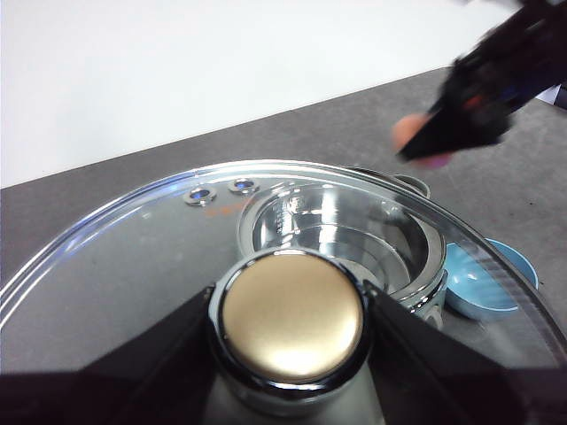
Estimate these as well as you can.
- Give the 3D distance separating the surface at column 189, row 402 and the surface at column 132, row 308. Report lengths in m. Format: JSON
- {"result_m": 0.107}
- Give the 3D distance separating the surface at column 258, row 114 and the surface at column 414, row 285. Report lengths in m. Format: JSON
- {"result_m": 0.664}
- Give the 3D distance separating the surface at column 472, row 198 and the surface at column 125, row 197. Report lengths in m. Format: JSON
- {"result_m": 0.644}
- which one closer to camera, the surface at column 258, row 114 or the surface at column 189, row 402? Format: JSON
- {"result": "surface at column 189, row 402"}
